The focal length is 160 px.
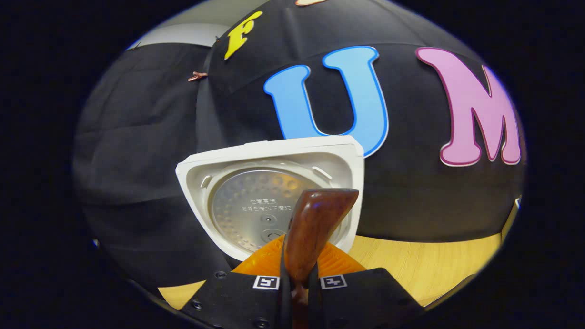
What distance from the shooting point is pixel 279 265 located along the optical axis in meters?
0.078

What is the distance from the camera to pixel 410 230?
0.323 m

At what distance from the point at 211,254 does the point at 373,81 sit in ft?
3.606

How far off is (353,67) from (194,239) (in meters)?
1.007

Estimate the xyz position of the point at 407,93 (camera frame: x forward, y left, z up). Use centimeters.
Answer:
(21.1, -23.0, 16.6)

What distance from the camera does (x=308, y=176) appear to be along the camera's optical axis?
15.7cm

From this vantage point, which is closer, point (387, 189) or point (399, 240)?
point (387, 189)

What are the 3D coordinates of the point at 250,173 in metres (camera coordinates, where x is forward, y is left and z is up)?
(0.159, 0.045, -0.011)

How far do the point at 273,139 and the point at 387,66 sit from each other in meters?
0.398

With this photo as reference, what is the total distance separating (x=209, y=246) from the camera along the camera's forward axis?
66.2cm

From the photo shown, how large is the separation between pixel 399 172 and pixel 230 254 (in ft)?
1.298

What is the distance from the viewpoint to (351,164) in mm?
148

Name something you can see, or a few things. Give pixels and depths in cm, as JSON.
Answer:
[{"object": "lid", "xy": [255, 192], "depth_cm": 16.7}, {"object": "spoon handle", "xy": [317, 225], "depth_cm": 7.2}]

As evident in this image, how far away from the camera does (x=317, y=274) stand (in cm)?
6.8

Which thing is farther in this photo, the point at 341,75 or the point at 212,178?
the point at 341,75

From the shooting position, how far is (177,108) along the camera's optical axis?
0.572m

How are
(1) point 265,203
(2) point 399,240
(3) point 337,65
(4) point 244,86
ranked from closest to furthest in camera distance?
1. (1) point 265,203
2. (3) point 337,65
3. (2) point 399,240
4. (4) point 244,86

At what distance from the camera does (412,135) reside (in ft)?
0.794
